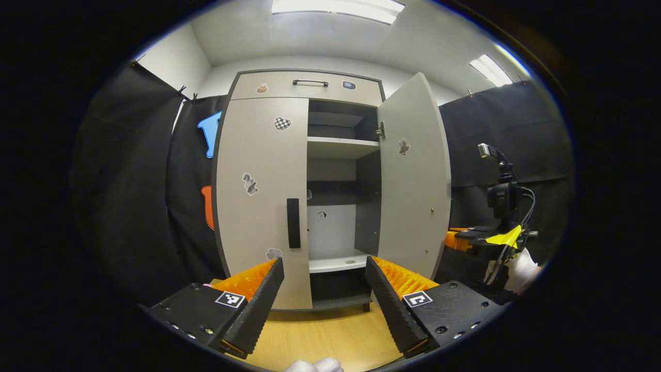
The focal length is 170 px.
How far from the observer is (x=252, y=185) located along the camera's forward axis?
0.395m

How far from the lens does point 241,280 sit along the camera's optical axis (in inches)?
3.64

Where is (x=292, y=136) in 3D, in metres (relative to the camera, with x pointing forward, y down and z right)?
(0.422, -0.160, -0.099)

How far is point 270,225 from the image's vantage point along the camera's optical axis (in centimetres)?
40.9

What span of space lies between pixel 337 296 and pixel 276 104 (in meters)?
0.807

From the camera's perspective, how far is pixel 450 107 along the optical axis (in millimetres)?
845

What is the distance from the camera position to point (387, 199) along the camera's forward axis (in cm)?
46.1

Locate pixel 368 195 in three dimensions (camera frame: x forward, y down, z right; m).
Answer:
(0.619, 0.030, 0.154)

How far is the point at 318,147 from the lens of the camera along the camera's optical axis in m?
0.521

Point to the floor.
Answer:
[330, 336]

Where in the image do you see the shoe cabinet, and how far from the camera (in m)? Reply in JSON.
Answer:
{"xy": [258, 170], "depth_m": 0.399}

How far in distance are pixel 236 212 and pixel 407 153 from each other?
1.530 feet

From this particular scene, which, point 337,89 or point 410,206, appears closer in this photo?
point 410,206

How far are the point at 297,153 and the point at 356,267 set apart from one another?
0.445 metres

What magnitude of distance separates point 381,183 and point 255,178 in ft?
1.197

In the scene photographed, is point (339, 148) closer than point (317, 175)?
Yes

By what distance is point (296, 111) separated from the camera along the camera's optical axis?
0.426m

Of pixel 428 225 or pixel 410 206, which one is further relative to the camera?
pixel 410 206

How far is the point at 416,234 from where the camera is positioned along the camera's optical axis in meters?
0.325
